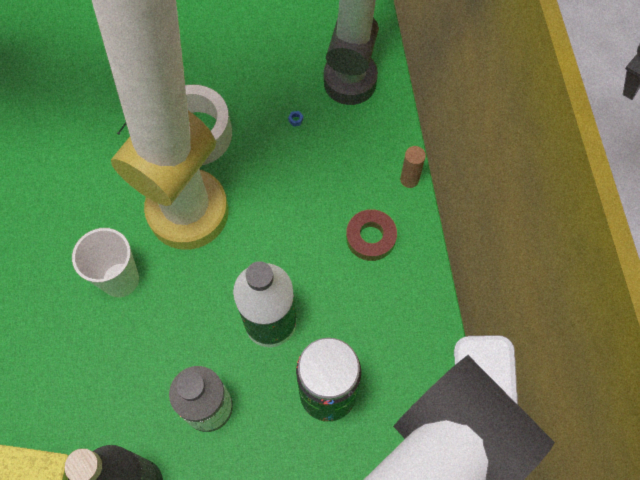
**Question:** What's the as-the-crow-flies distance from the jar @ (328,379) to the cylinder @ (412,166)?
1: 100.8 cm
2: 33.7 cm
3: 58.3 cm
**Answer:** 2

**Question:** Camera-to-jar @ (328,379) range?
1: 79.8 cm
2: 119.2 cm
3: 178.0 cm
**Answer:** 1

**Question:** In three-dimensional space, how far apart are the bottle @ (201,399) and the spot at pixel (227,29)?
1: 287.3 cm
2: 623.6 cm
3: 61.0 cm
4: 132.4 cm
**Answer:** 3

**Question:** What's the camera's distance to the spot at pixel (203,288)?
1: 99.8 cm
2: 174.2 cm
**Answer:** 1

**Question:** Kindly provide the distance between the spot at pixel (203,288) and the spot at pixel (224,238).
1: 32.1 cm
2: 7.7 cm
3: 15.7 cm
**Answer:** 2

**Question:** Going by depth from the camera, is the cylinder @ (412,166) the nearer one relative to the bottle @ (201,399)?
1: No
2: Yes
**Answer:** 1

